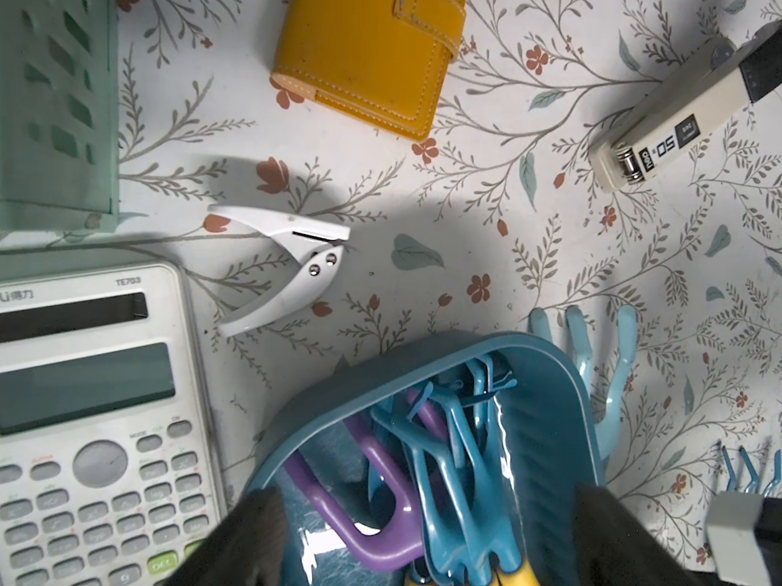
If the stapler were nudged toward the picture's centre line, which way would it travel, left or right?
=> Left.
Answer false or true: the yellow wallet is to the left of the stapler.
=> True.
